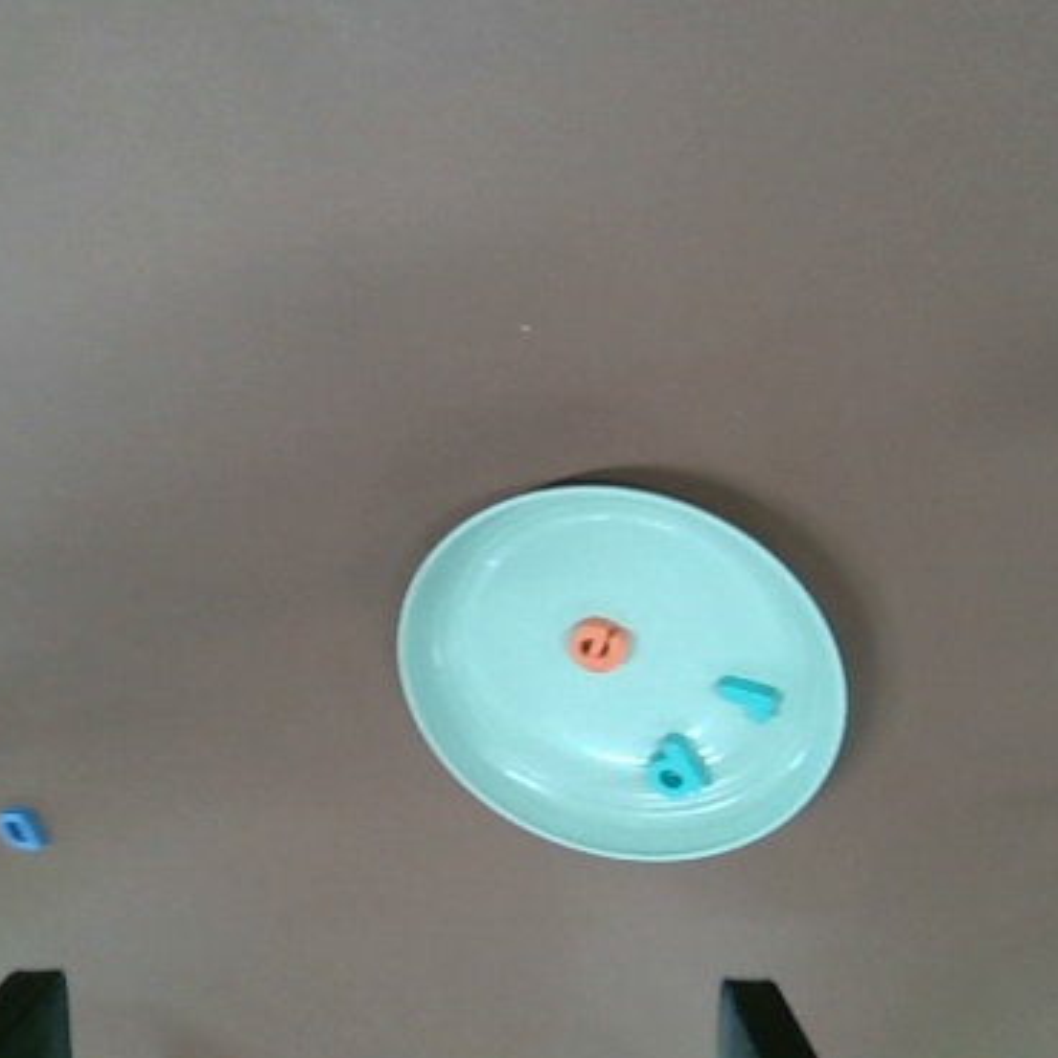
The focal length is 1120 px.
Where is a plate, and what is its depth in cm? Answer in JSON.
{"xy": [550, 725], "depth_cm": 53.6}
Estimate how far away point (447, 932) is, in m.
0.65
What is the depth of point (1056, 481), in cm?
40.4
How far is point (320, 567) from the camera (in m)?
0.53
